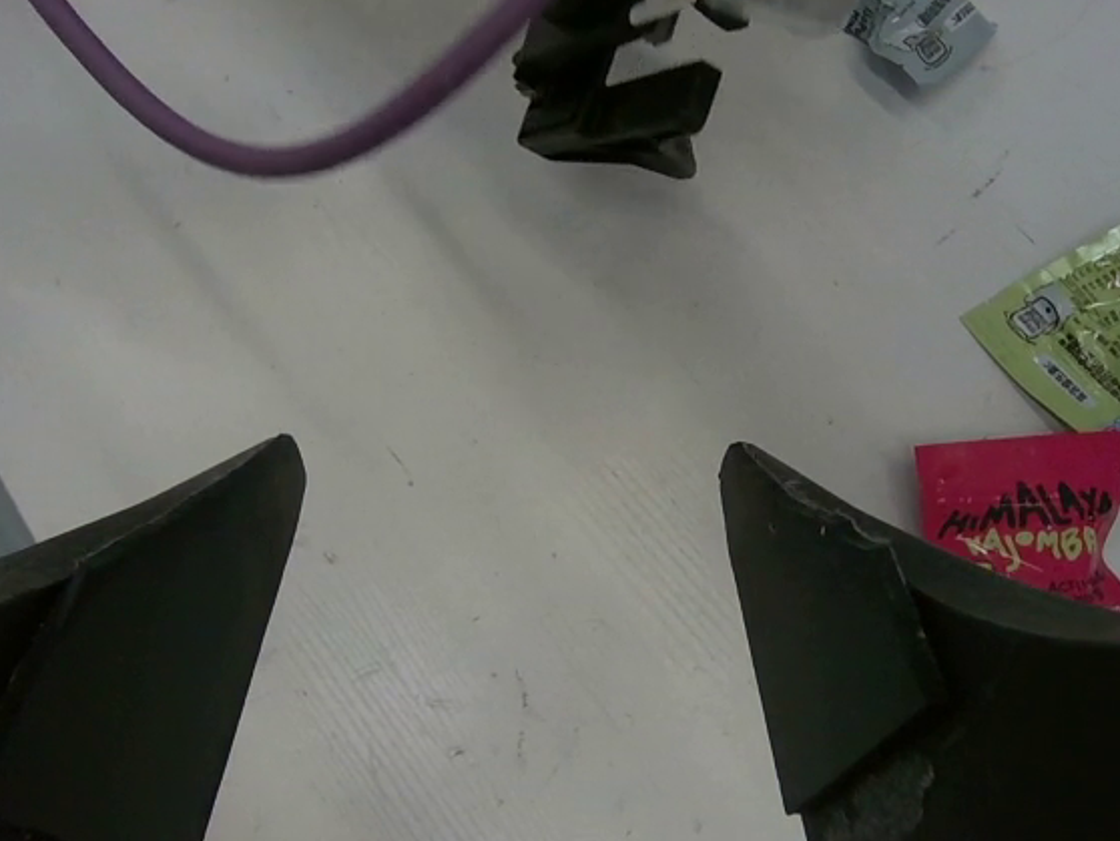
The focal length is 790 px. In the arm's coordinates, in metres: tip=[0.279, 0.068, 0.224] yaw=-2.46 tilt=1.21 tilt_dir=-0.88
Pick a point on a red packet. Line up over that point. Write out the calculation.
Red packet: pixel (1020, 504)
Spot straight below the gripper: (536, 560)
Offset right in the picture ≈ 0.203 m
Offset up in the picture ≈ 0.021 m
Picture right, in the arm's axes = (cos(yaw), sin(yaw)) = (cos(-2.46), sin(-2.46)) = (-0.777, -0.630)
Picture up, in the arm's axes = (-sin(yaw), cos(yaw)) = (0.630, -0.777)
Move = offset right × picture right + offset up × picture up = 0.203 × (-0.777, -0.630) + 0.021 × (0.630, -0.777) = (-0.145, -0.144) m
Target = tip + move = (0.279, 0.068) + (-0.145, -0.144) = (0.134, -0.076) m
Distance to move = √((-0.145)² + (-0.144)²) = 0.204 m
Lined up to begin with (within 0.02 m)? 0.204 ≥ 0.02, so no
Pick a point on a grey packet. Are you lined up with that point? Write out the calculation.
Grey packet: pixel (914, 17)
Spot straight below the gripper: (536, 560)
Offset right in the picture ≈ 0.185 m
Offset up in the picture ≈ 0.262 m
Picture right, in the arm's axes = (cos(yaw), sin(yaw)) = (cos(-2.46), sin(-2.46)) = (-0.777, -0.630)
Picture up, in the arm's axes = (-sin(yaw), cos(yaw)) = (0.630, -0.777)
Move = offset right × picture right + offset up × picture up = 0.185 × (-0.777, -0.630) + 0.262 × (0.630, -0.777) = (0.021, -0.320) m
Target = tip + move = (0.279, 0.068) + (0.021, -0.320) = (0.300, -0.252) m
Distance to move = √(0.021² + (-0.320)²) = 0.321 m
Lined up (within 0.02 m)? 0.321 ≥ 0.02, so no
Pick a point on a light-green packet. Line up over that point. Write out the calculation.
Light-green packet: pixel (1088, 332)
Spot straight below the gripper: (536, 560)
Offset right in the picture ≈ 0.252 m
Offset up in the picture ≈ 0.102 m
Picture right, in the arm's axes = (cos(yaw), sin(yaw)) = (cos(-2.46), sin(-2.46)) = (-0.777, -0.630)
Picture up, in the arm's axes = (-sin(yaw), cos(yaw)) = (0.630, -0.777)
Move = offset right × picture right + offset up × picture up = 0.252 × (-0.777, -0.630) + 0.102 × (0.630, -0.777) = (-0.132, -0.238) m
Target = tip + move = (0.279, 0.068) + (-0.132, -0.238) = (0.147, -0.170) m
Distance to move = √((-0.132)² + (-0.238)²) = 0.272 m
Lined up to begin with (within 0.02 m)? 0.272 ≥ 0.02, so no
